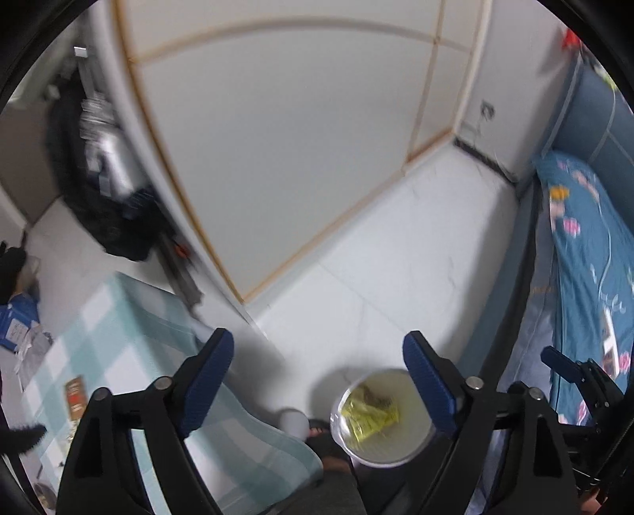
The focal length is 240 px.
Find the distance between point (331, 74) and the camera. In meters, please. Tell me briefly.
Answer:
0.318m from the camera.
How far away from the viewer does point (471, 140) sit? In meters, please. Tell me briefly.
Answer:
1.167m, roughly.
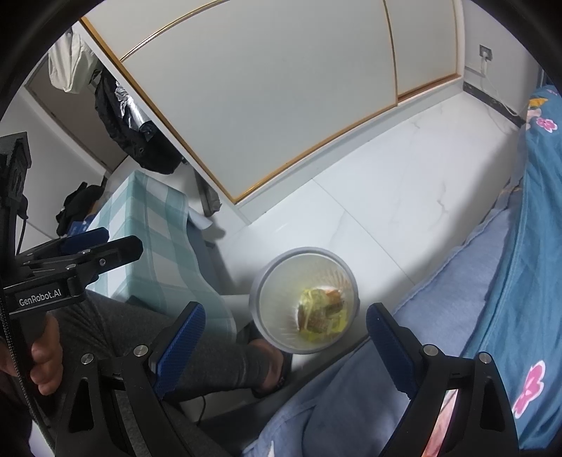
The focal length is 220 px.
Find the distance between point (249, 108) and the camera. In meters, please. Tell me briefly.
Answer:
0.475m from the camera.
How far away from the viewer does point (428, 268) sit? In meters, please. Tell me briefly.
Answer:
0.539m, roughly.
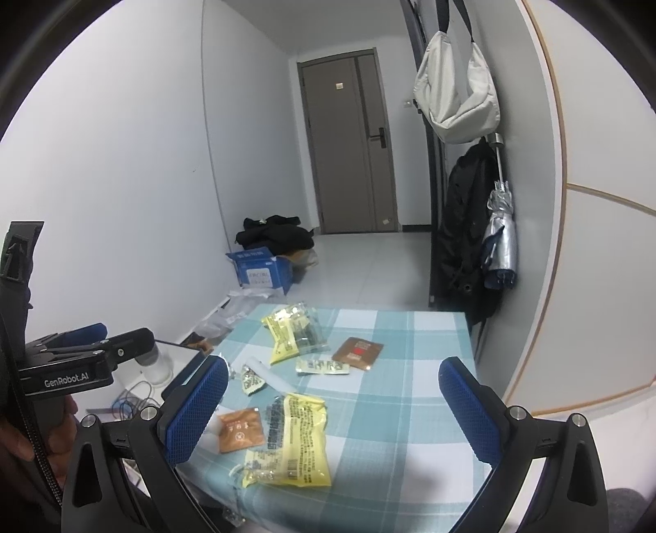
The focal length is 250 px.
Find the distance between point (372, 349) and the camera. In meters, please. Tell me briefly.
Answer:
0.389m from the camera.
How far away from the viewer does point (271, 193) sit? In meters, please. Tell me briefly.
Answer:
1.867m, roughly.
